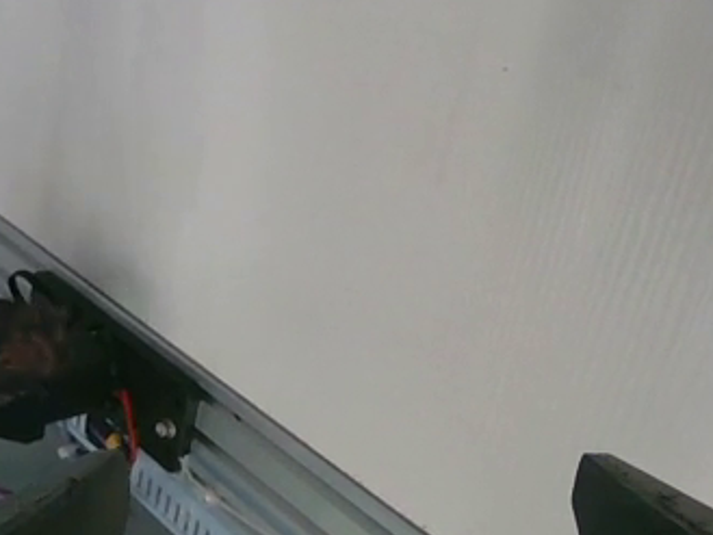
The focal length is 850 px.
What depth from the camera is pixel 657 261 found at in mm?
351

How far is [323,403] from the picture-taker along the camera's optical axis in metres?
0.481

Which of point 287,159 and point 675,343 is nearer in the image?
point 675,343

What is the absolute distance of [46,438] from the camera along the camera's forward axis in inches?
26.34

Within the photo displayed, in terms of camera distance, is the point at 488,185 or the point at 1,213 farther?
the point at 1,213

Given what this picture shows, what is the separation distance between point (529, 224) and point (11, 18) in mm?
466

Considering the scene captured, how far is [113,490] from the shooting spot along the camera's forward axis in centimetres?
13.8

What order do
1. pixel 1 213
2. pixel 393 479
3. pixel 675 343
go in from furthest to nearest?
pixel 1 213
pixel 393 479
pixel 675 343

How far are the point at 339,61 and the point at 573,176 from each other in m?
0.143

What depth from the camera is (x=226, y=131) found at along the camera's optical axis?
505 mm

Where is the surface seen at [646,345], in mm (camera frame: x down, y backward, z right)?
(34, -354, 124)

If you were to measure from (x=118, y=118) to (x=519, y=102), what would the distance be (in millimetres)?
304

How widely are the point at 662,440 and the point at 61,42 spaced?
48.9 centimetres

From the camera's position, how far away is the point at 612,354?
14.35 inches

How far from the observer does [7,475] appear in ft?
2.297

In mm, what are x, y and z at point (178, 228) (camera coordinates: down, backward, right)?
(-25, -548, -114)

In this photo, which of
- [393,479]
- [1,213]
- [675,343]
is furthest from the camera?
[1,213]

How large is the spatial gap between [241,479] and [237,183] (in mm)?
188

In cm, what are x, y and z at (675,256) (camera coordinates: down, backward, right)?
(-0.4, -34.6, 13.2)

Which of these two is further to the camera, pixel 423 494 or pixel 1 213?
pixel 1 213

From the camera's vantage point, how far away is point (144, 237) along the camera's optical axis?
0.574 meters

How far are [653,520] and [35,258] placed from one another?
2.027 feet

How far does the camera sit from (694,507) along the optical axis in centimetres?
11.2
